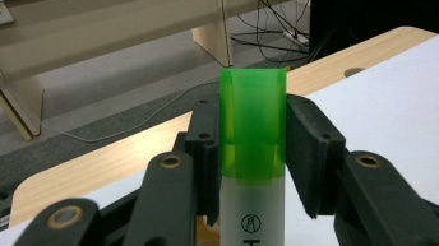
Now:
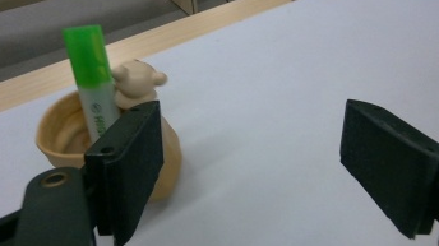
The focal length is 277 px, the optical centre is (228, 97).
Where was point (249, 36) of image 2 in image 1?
hidden
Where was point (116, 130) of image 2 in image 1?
on the gripper
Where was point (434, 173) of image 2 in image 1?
on the gripper
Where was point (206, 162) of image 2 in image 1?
out of view
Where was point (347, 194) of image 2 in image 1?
out of view
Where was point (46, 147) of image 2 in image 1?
out of view
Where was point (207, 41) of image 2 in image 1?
hidden
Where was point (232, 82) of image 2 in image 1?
hidden
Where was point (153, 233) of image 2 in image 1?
out of view
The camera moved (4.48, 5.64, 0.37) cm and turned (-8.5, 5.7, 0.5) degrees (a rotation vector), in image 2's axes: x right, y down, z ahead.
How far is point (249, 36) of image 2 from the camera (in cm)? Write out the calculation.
In image 1: hidden, so can't triangulate
Estimated depth ~ 38.8 cm
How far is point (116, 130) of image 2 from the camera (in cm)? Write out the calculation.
In image 1: it moves with the camera, so can't triangulate
Estimated depth ~ 8.0 cm
